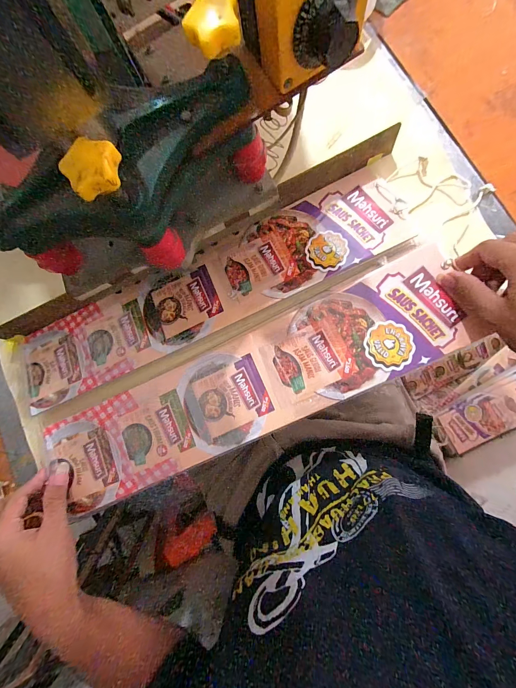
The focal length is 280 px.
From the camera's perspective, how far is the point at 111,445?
360mm

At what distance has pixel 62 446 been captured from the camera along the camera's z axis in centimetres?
36.9

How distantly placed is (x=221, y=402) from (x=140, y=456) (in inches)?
4.98

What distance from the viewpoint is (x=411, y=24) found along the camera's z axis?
384mm

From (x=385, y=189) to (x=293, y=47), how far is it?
21.2 cm

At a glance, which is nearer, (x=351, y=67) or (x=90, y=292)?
(x=90, y=292)

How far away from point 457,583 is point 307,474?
204 mm

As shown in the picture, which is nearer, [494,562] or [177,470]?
[494,562]

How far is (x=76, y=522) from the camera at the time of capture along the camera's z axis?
1.169 feet

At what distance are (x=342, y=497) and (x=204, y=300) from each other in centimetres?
31.0

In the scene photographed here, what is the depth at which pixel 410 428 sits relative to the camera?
450 mm

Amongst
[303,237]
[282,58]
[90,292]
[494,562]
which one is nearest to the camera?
[282,58]

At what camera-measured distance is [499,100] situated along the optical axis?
356 millimetres

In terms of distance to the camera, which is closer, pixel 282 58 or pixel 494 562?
pixel 282 58

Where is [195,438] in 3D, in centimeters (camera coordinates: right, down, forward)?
(-7.9, 11.8, 34.5)

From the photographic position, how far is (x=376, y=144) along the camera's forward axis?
0.346m

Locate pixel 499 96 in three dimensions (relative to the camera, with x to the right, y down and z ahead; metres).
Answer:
(0.312, -0.319, 0.356)

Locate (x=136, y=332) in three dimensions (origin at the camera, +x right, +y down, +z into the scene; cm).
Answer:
(-16.8, -1.5, 38.1)

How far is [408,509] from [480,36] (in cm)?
60.2

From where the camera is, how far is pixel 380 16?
0.392m

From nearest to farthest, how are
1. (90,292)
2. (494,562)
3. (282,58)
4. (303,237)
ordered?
(282,58) < (494,562) < (90,292) < (303,237)

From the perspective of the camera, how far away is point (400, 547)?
26.9 cm

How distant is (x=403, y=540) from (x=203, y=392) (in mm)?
264
